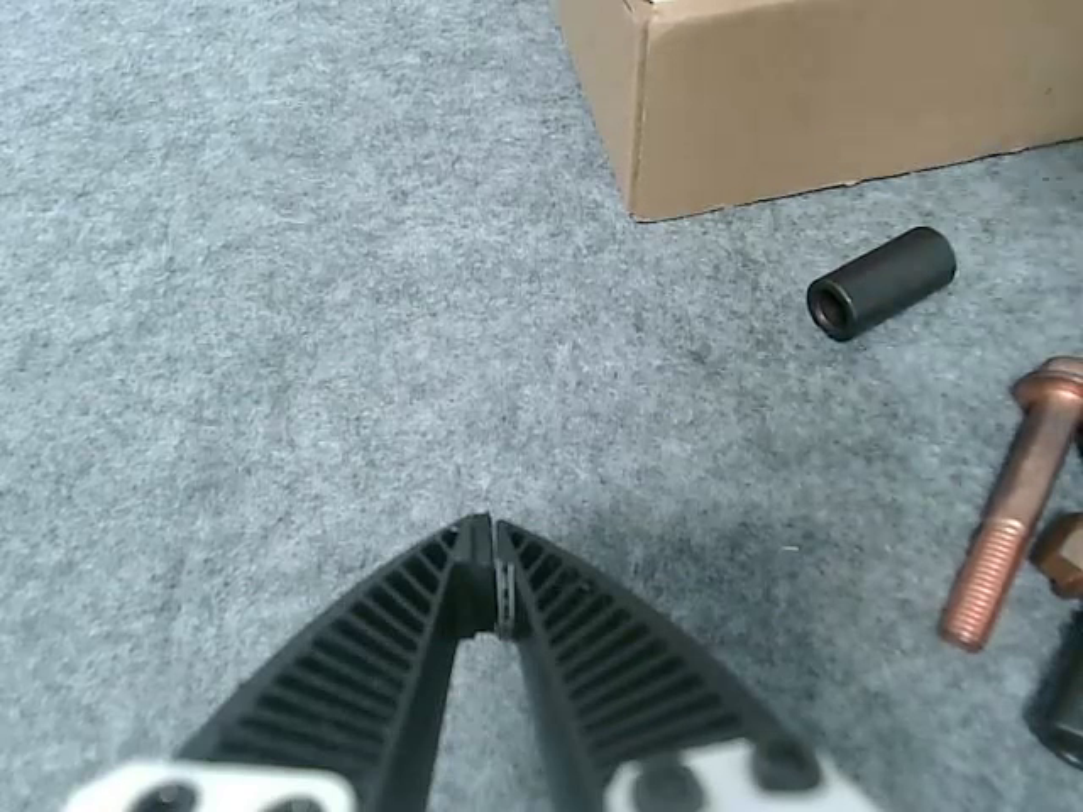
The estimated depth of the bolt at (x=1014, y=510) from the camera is 0.171 m.
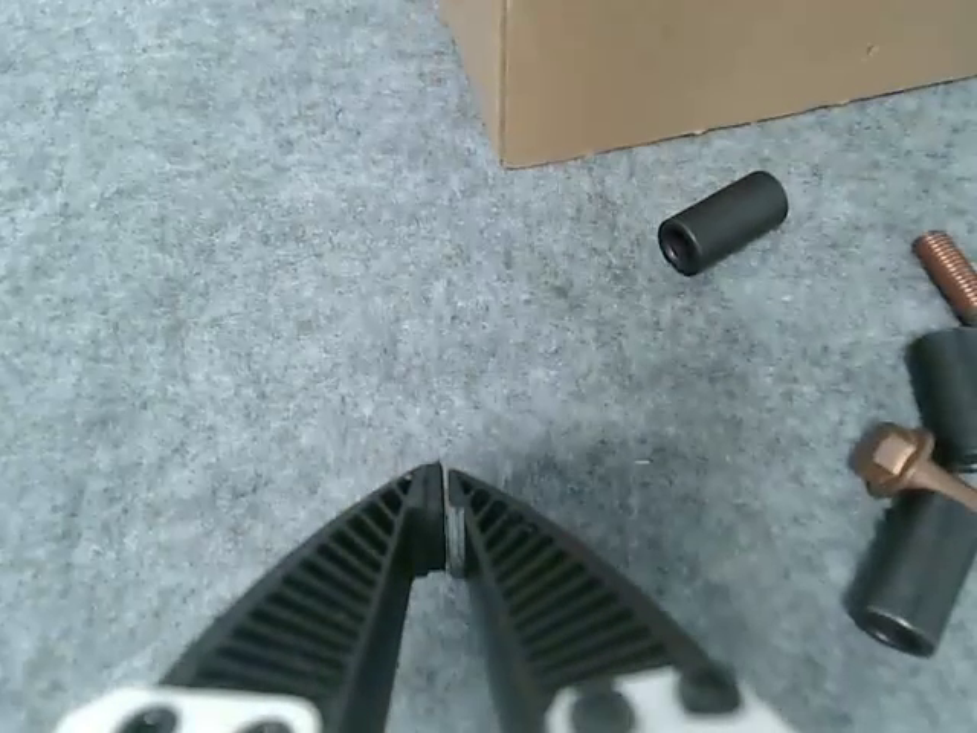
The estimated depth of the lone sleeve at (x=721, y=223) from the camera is 0.196 m.
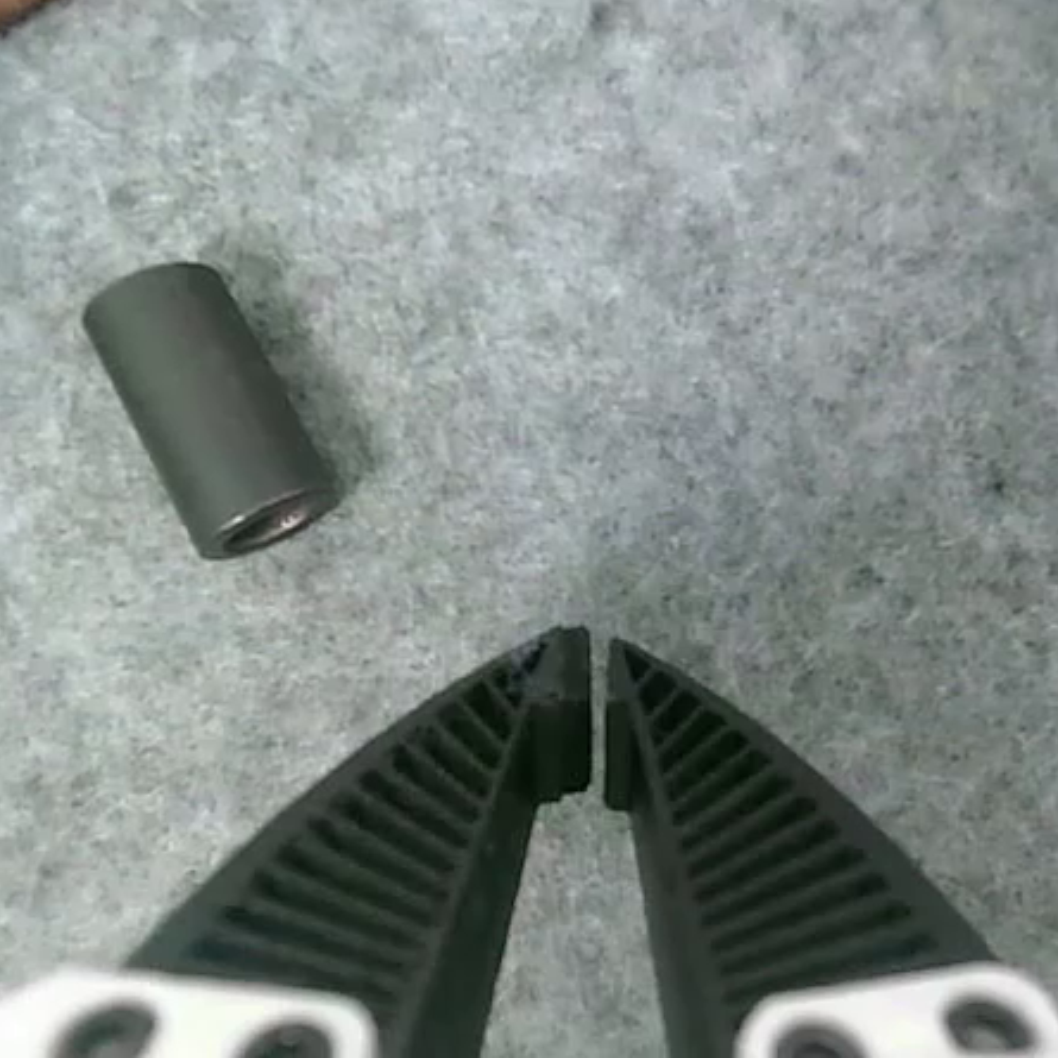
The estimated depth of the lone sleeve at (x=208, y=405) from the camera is 0.130 m.
